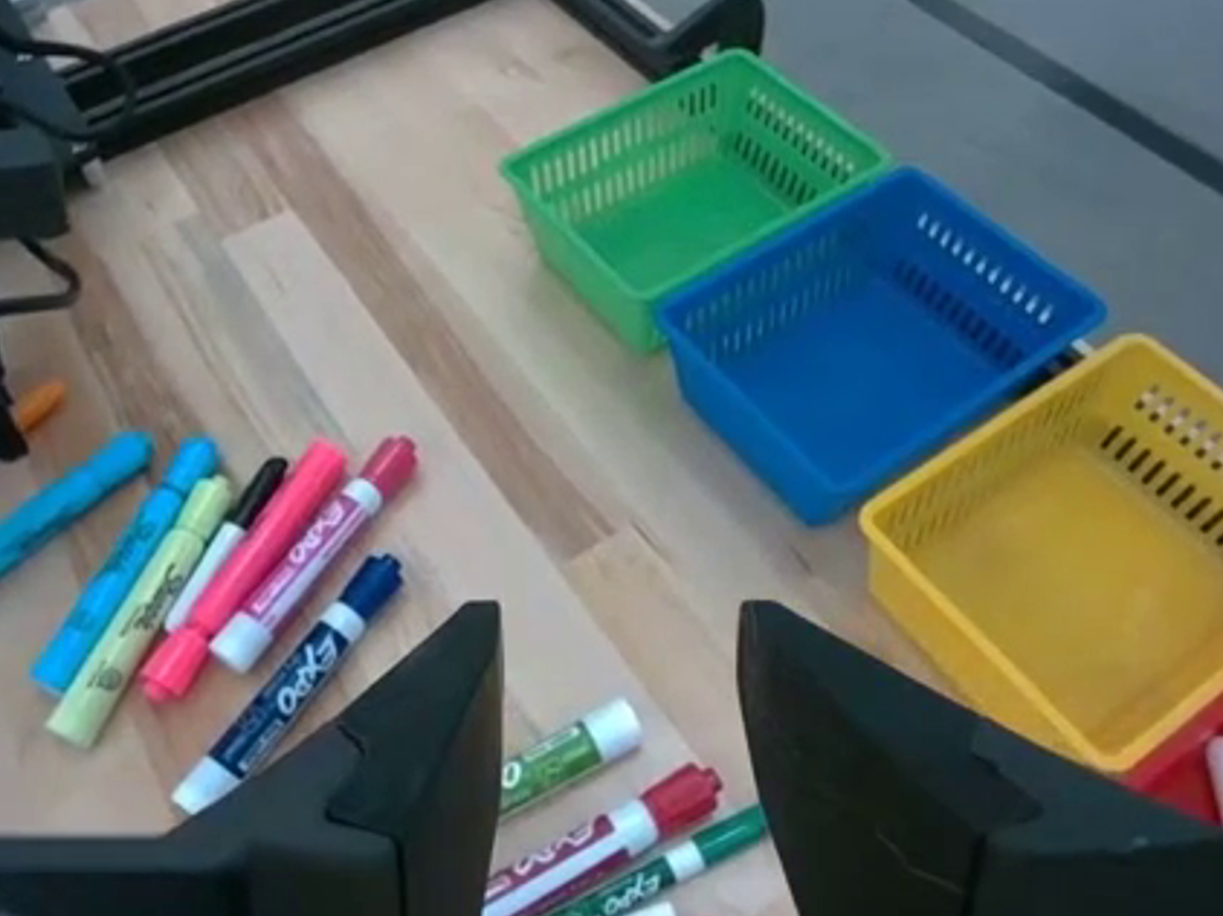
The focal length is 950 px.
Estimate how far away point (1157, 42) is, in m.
1.922
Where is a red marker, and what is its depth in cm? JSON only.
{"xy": [175, 659], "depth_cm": 36.6}
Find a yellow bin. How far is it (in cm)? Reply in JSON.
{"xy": [1111, 549], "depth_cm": 38.0}
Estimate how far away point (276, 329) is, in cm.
47.6
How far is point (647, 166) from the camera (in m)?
0.497
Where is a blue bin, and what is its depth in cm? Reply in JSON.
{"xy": [885, 323], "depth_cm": 45.0}
